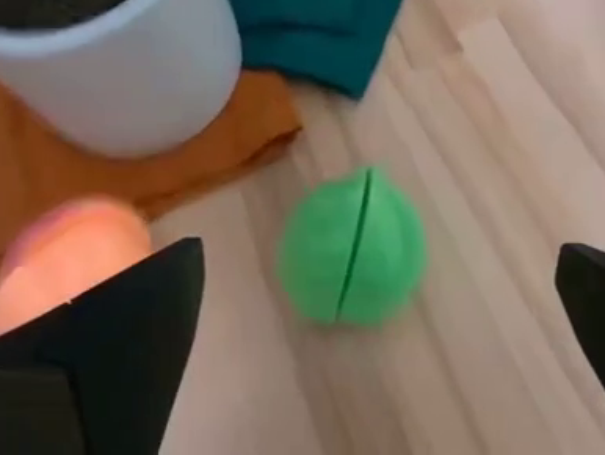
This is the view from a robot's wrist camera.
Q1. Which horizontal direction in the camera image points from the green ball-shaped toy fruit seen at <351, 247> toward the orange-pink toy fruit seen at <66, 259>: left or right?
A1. left

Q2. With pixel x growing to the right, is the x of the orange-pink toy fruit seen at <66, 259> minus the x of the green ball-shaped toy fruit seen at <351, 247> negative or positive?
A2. negative

